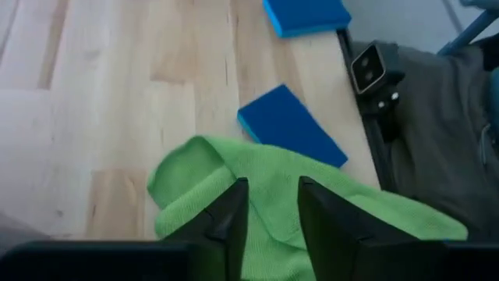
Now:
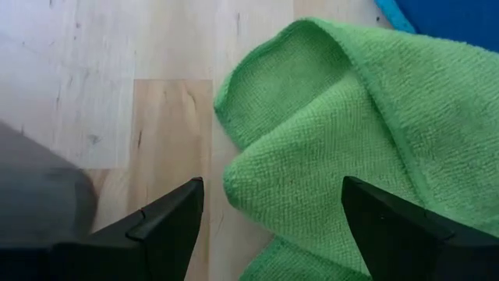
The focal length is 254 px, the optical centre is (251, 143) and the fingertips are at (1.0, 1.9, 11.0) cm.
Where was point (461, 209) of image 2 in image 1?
[286, 233]
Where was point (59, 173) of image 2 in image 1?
[35, 238]
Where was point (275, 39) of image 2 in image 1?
[184, 145]
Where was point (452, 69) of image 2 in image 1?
[271, 160]
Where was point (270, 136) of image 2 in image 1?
[182, 198]
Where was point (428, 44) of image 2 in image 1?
[259, 148]
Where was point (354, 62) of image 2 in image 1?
[224, 158]
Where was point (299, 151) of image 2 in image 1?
[198, 204]
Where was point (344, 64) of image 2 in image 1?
[220, 159]
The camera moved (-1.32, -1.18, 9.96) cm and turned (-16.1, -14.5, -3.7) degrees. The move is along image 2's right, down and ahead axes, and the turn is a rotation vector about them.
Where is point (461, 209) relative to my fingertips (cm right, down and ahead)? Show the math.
Same point in image 1: (286, 233)
Lens distortion: small
Without the rotation = (286, 233) rotated by (16.1, 14.5, 3.7) degrees = (348, 165)
Shift in x = 348 − 461 = -113 px
Pixels from centre = 348 − 251 = 97 px
Depth = (focal length × move right − pixels from centre × move ahead) ÷ shift = (254 × (-1.32) − 97 × 9.96) ÷ (-113) = (-335.28 − 966.12) ÷ (-113) = -1301.4 ÷ (-113) = 11.5 cm
Right of the camera = (x − centre x) × depth ÷ focal length = (461 − 251) × 11.5 ÷ 254 = 9.5 cm
Down from the camera = (y − centre y) × depth ÷ focal length = (209 − 143) × 11.5 ÷ 254 = 3.0 cm
From the fingertips = (right, down, depth) − fingertips = (9.5, 3.0, 11.5) − (1.0, 1.9, 11.0) = (8.5, 1.1, 0.5) cm
Is that point where the fingertips would close? no
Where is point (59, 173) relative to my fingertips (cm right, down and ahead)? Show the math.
Same point in image 1: (35, 238)
Lens distortion: small
Without the rotation = (35, 238) rotated by (16.1, 14.5, 3.7) degrees = (133, 145)
Shift in x = 133 − 59 = 74 px
Pixels from centre = 133 − 251 = -118 px
Depth = (focal length × move right − pixels from centre × move ahead) ÷ shift = (254 × (-1.32) − (-118) × 9.96) ÷ 74 = (-335.28 − (-1175.28)) ÷ 74 = 840 ÷ 74 = 11.4 cm
Right of the camera ≈ -8.8 cm
Down from the camera ≈ 1.4 cm
From the fingertips = (right, down, depth) − fingertips = (-8.8, 1.4, 11.4) − (1.0, 1.9, 11.0) = (-9.8, -0.5, 0.4) cm
Is that point where the fingertips would close? no
